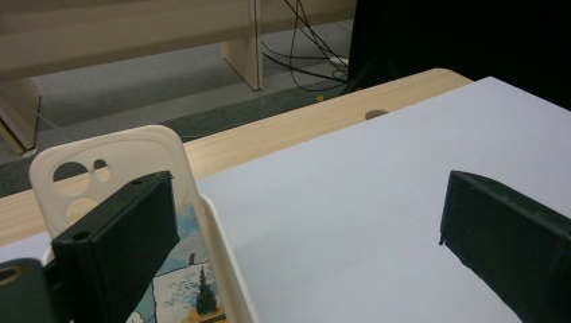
**Which has the larger depth value, the cream phone case at (127, 158) or the spot at pixel (462, 277)?**
The spot at pixel (462, 277)

**which one closer to camera, the dark tree at (205, 296) or the spot at pixel (389, 166)?**
The dark tree at (205, 296)

**The spot at pixel (307, 284) or the spot at pixel (360, 210), farther from camera?**
The spot at pixel (360, 210)

**The spot at pixel (140, 115) — depth in millimeters? Roughly is fine.**
1584 millimetres

**dist the cream phone case at (127, 158) to the dark tree at (205, 296) in millimeters? Roughly is fine.**
101 millimetres

